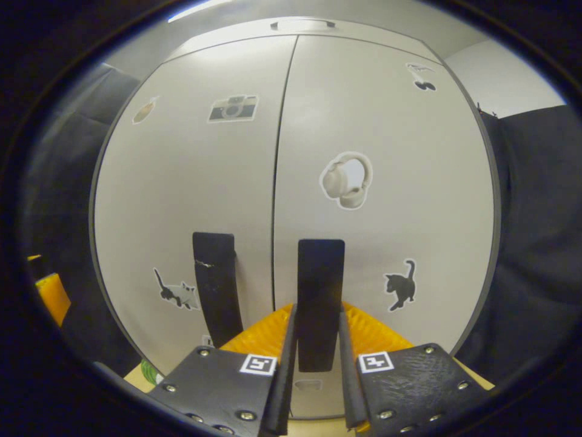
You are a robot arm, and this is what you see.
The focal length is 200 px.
Operator: Need depth of point (381, 299) from the camera. Use mm. Reply in plain English.
Robot: Roughly 132 mm from the viewpoint.
Operator: From where this photo was taken, how far away is point (457, 200) (mm)? Reply in plain English.
Robot: 128 mm from the camera.
Operator: Distance, point (381, 299) to point (448, 244) (mm)? Reply in plain English.
Robot: Best guess: 83 mm.
Operator: Determine whether point (419, 196) is positioned at a distance of less than 200 mm from the camera. Yes or no?
Robot: Yes
Operator: How far does point (448, 244) lie from the point of view of this shot (mm)? Reply in plain English.
Robot: The camera is 128 mm from point (448, 244).
Operator: If I drew a straight line from point (330, 217) to point (165, 277), how long would it be (mm)? Reply in plain English.
Robot: roughly 157 mm
